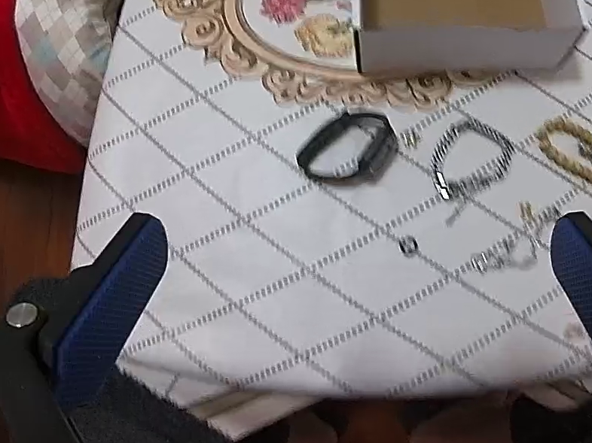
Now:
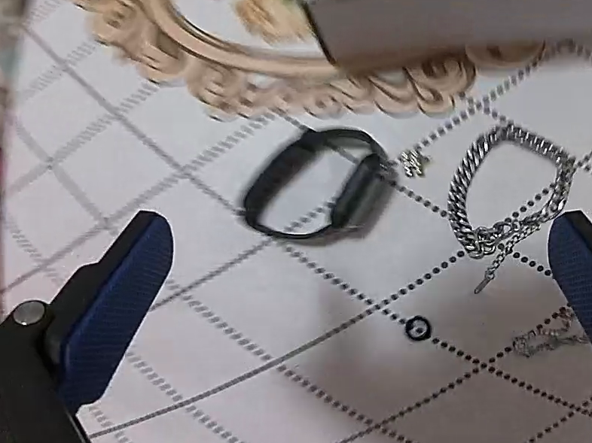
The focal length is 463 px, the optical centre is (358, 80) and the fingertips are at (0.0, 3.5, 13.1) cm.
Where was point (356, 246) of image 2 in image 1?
[370, 188]
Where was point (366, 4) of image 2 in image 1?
[388, 35]
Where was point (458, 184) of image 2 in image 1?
[437, 154]
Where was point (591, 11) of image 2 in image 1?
[527, 50]
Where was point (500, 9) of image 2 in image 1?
[472, 45]
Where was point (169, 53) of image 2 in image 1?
[243, 56]
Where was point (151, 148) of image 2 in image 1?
[228, 120]
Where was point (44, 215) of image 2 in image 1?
[133, 166]
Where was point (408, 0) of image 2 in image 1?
[415, 36]
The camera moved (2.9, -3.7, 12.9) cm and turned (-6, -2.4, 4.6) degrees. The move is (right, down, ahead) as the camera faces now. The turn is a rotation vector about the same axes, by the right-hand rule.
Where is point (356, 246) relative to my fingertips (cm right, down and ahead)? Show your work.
In image 1: (370, 188)
Lens distortion: small
Without the rotation = (370, 188) rotated by (6, 2.4, -4.6) degrees = (396, 136)
Parallax in y = 136 - 246 = -110 px
Pixels from centre = 136 - 80 = 56 px
Depth = (focal length · move down - pixels from centre · move ahead) / parallax = (463 · (-3.7) - 56 · 12.9) / (-110) = (-1713.1 - 722.4) / (-110) = -2435.5 / (-110) = 22.1 cm
Right of the camera ≈ -0.1 cm
Down from the camera ≈ 8.3 cm
Offset = (right, down, depth) - fingertips = (-0.1, 8.3, 22.1) - (0.0, 3.5, 13.1) = (-0.1, 4.8, 9.0) cm
Between the fingers? no
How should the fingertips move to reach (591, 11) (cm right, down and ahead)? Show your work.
In image 1: (527, 50)
Lens distortion: too large to triangulate
Estimated depth ≈ 20.1 cm
Right of the camera ≈ 11.2 cm
Down from the camera ≈ -3.3 cm
Offset = (right, down, depth) - fingertips = (11.2, -3.3, 20.1) - (0.0, 3.5, 13.1) = (11.2, -6.8, 7.0) cm
Between the fingers? no
